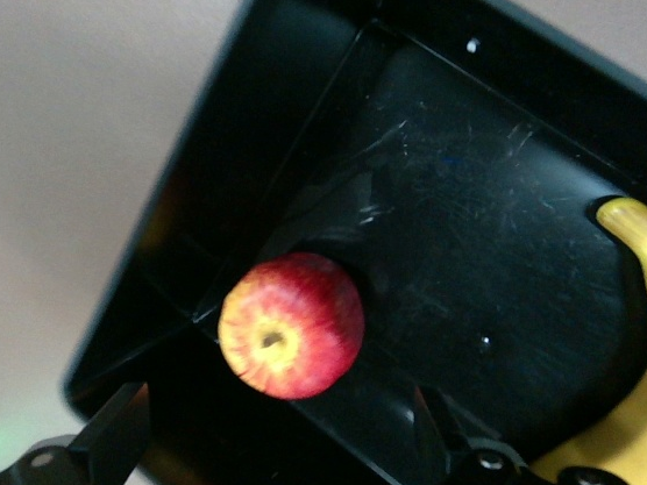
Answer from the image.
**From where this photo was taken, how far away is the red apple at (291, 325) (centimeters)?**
About 21 centimeters from the camera.

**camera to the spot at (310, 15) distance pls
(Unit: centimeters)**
The depth is 18 centimeters.

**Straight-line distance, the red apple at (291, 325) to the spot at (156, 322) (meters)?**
It comes to 0.10 meters.

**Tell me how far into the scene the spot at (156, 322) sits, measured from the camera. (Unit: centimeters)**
Maybe 26 centimeters.

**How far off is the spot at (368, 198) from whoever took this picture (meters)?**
It's roughly 0.25 meters from the lens.

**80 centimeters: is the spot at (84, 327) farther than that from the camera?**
no

